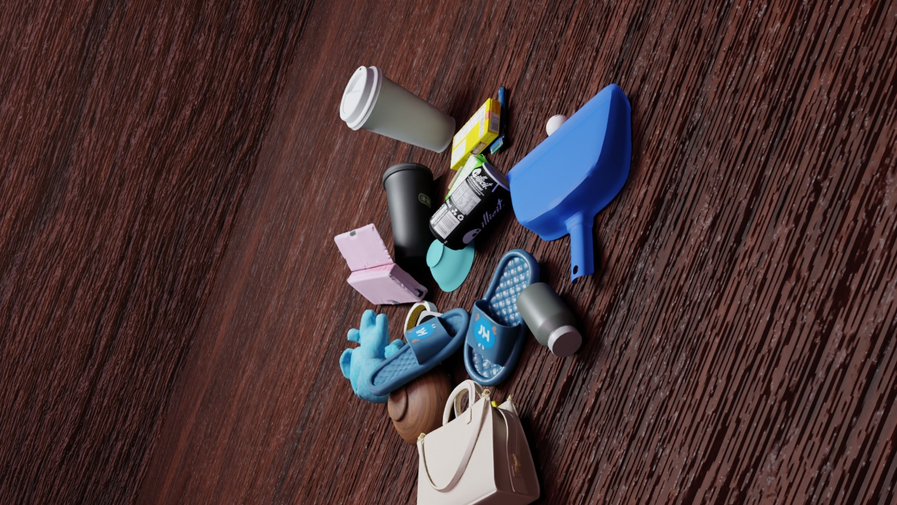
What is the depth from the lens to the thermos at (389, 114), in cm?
132.5
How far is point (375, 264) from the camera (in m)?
1.257
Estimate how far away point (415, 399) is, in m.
1.055
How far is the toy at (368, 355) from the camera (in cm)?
122.6
